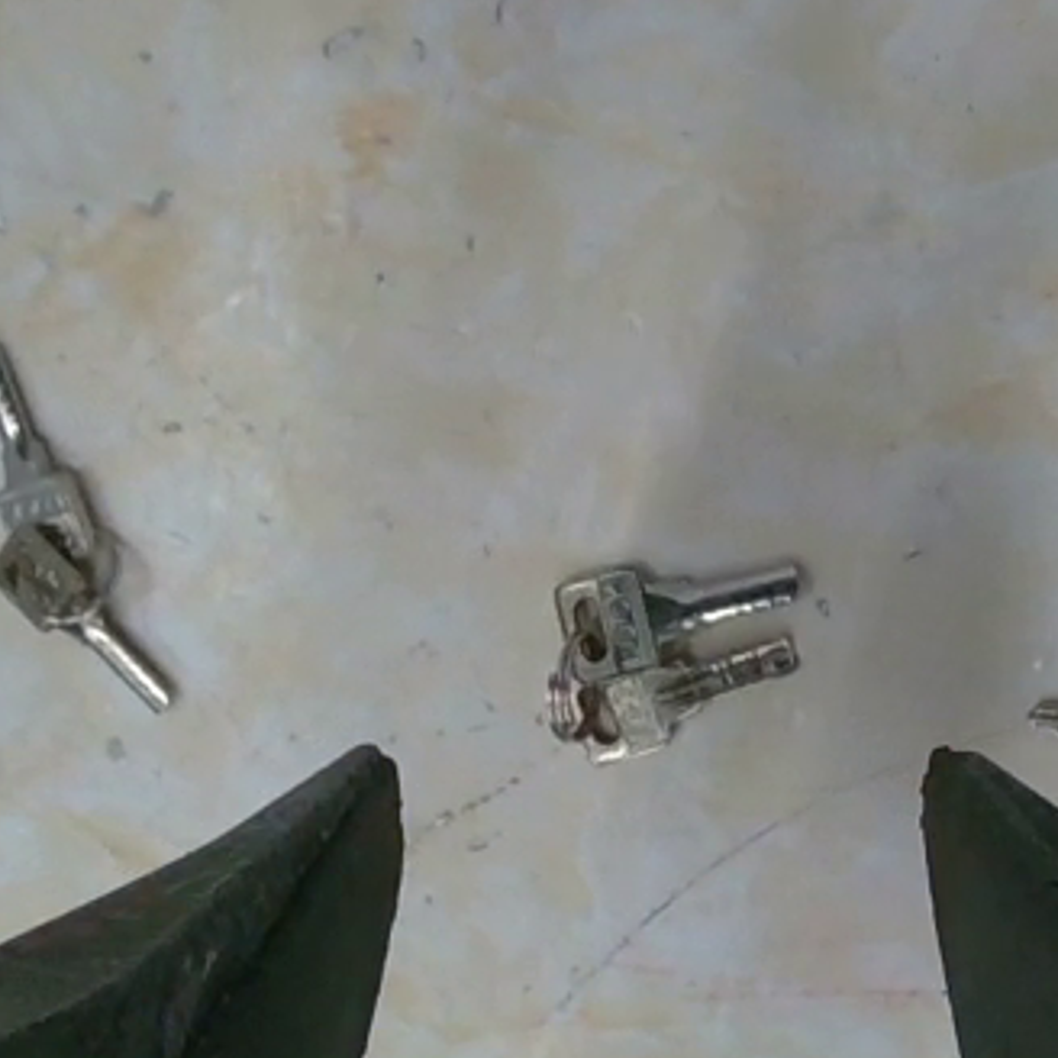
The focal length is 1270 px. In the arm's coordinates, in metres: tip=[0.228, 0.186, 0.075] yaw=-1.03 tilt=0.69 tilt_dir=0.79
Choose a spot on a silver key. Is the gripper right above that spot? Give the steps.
Silver key: at (627, 620)
Spot straight below the gripper: (752, 645)
Error right in the image ≈ -0.021 m
Error up in the image ≈ 0.003 m
Image right, in the arm's axes = (cos(yaw), sin(yaw)) = (cos(-1.03), sin(-1.03)) = (0.515, -0.857)
Image up, in the arm's axes = (-sin(yaw), cos(yaw)) = (0.857, 0.515)
Move = error right × image right + error up × image up = -0.021 × (0.515, -0.857) + 0.003 × (0.857, 0.515) = (-0.008, 0.020) m
Target = tip + move = (0.228, 0.186) + (-0.008, 0.020) = (0.220, 0.206) m
Length of the move = √((-0.008)² + 0.020²) = 0.022 m
Lined up (within 0.02 m)? 0.022 ≥ 0.02, so no
